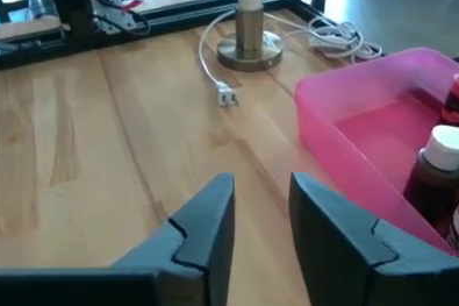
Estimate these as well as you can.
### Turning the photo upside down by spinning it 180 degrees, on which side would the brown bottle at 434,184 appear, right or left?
left

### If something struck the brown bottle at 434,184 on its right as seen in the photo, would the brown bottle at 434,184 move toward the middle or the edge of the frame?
the middle

